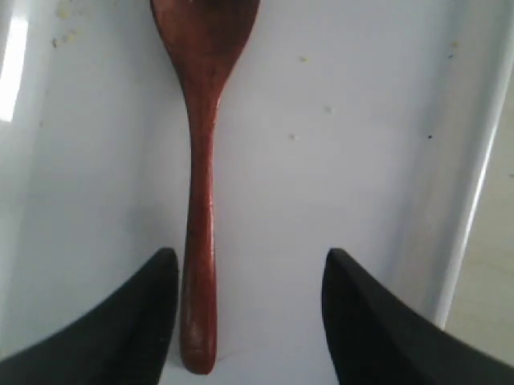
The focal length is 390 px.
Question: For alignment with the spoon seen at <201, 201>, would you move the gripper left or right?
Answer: Hmm, left.

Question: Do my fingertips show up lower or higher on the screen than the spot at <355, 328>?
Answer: The fingertips are higher in the image.

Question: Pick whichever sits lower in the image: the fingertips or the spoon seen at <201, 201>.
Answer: In the image, the fingertips appear lower than the spoon seen at <201, 201>.

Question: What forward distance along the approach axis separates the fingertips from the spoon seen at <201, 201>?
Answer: The spoon seen at <201, 201> is 3.7 centimetres ahead.

